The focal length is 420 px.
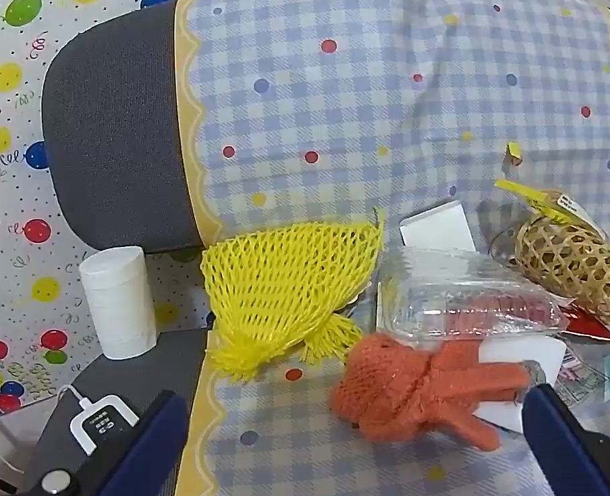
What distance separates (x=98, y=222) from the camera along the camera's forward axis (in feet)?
1.406

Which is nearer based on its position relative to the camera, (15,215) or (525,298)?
(525,298)

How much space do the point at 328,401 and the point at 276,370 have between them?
6.7 cm

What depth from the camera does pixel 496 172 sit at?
448 millimetres

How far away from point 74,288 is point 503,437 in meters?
0.589

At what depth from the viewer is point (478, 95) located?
1.363ft

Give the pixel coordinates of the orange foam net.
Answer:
(410, 391)

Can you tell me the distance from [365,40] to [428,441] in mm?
368

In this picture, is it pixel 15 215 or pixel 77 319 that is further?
pixel 77 319

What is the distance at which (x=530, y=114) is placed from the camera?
42.4 centimetres

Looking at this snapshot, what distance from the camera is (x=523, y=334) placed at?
0.250 m

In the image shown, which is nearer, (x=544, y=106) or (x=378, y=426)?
(x=378, y=426)

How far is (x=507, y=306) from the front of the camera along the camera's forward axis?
10.33 inches

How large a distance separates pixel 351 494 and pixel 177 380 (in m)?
0.208

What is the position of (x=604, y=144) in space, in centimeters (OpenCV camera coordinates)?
(38.5, -14.6, 43.0)

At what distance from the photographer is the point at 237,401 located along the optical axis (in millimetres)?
349

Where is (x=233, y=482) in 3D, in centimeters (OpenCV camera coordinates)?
(-5.8, 17.3, 27.3)

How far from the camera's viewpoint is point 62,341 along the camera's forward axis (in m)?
0.588
